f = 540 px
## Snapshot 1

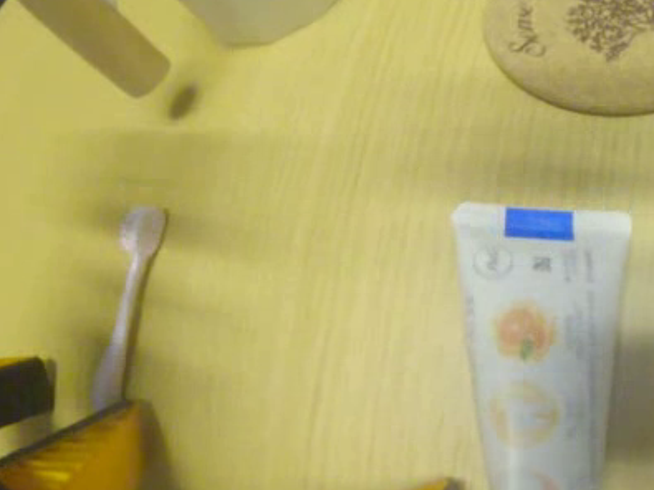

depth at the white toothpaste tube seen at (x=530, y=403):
12.6cm
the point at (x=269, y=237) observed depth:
19.6cm
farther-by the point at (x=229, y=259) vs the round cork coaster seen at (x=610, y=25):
4.8cm
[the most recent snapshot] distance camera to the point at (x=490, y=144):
16.6cm
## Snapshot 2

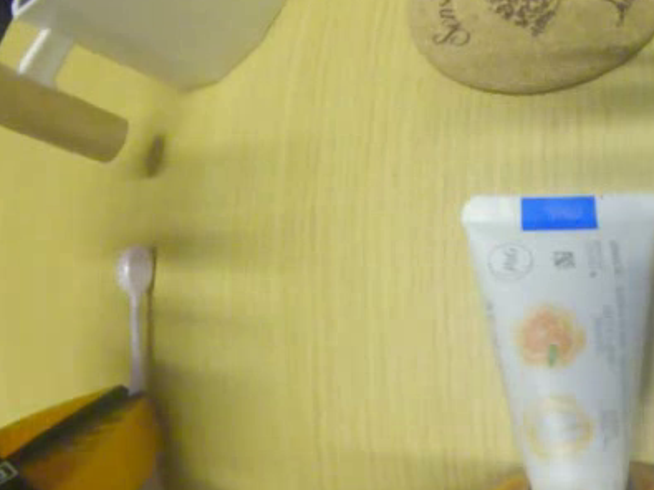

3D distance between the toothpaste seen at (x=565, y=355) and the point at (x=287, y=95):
15.5cm
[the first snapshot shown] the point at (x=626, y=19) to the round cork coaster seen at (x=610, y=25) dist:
0.7cm
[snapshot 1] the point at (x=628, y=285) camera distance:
13.3cm
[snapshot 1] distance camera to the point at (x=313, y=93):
20.7cm
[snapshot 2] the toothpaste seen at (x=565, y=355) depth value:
10.9cm
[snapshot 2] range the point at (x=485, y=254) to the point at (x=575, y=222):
2.3cm
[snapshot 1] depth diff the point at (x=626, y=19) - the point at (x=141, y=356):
-6.3cm
